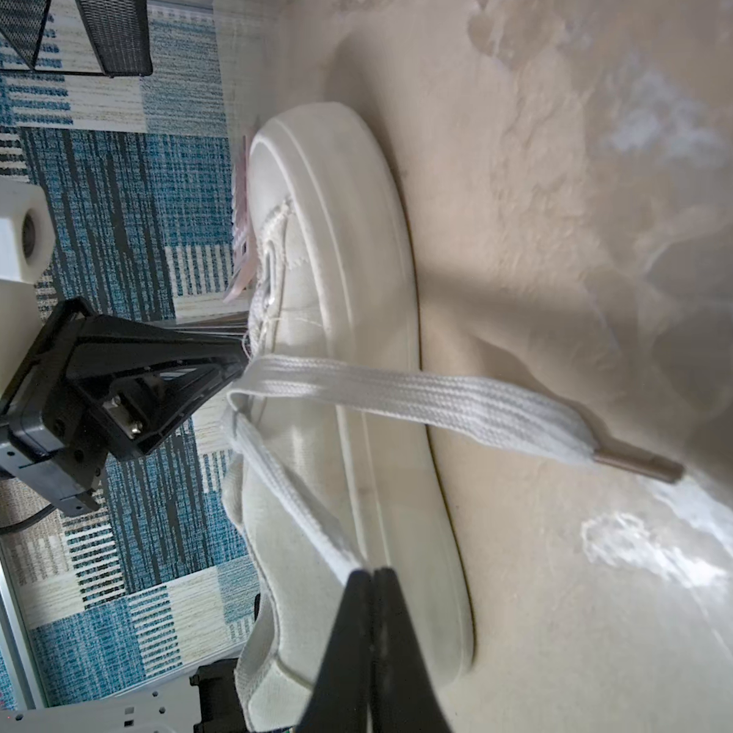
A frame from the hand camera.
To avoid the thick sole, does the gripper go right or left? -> right
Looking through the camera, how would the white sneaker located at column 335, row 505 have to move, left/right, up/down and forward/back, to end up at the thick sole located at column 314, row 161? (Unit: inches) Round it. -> 0 to the left, 5 up, 0 forward
